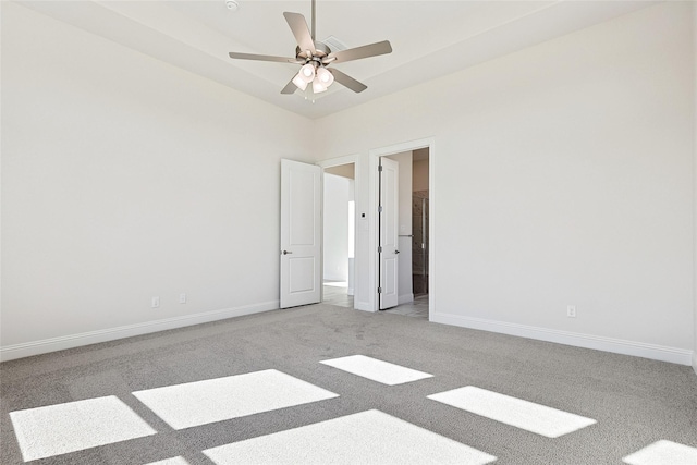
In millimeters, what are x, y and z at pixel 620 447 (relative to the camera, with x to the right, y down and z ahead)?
(1389, 1096, 1702)

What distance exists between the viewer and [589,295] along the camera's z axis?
3.30 m

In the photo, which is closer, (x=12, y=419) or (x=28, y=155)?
(x=12, y=419)

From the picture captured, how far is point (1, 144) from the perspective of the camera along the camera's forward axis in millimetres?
2908

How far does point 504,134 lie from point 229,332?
394 cm

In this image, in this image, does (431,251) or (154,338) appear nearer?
(154,338)

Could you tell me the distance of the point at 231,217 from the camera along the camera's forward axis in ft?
15.4

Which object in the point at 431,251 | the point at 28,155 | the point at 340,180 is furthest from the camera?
the point at 340,180

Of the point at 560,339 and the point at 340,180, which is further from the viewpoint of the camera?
the point at 340,180

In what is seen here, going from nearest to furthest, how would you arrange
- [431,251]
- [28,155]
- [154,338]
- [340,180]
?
1. [28,155]
2. [154,338]
3. [431,251]
4. [340,180]

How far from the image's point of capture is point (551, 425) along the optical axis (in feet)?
6.22

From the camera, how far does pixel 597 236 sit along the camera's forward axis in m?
3.26

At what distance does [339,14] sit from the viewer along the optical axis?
3.54m

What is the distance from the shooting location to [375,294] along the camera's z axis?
512 cm

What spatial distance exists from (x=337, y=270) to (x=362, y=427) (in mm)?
7697

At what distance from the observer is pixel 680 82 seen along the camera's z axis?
2.92m

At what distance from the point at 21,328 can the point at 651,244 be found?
5748mm

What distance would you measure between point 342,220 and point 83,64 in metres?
6.97

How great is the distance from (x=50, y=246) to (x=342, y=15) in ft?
12.2

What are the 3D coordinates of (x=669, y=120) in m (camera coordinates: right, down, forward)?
(2.86, -1.00, 2.97)

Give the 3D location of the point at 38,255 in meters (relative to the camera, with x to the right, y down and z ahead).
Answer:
(-2.88, 0.21, 3.10)

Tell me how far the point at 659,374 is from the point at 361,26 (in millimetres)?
4294

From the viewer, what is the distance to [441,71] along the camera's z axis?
165 inches
